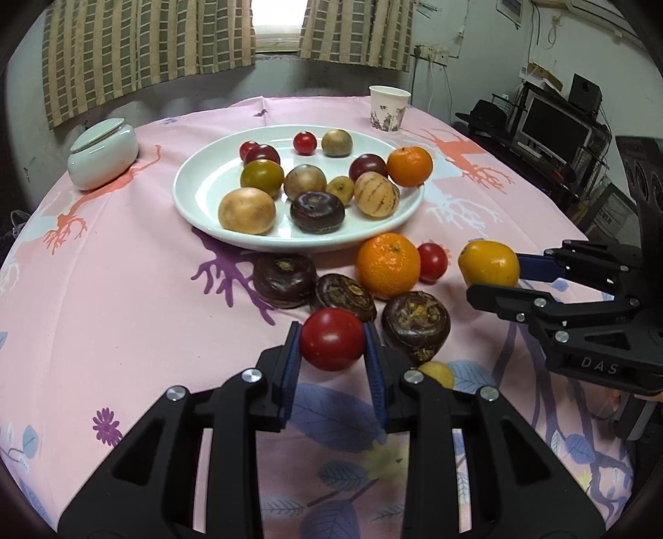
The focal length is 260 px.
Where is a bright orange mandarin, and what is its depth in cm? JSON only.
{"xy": [389, 265], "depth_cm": 15.8}
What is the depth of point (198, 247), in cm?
18.7
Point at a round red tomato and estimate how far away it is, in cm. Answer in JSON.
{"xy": [332, 345], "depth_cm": 10.1}
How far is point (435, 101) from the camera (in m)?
1.045
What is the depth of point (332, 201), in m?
0.201
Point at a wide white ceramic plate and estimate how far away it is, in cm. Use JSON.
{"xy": [199, 186], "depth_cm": 23.4}
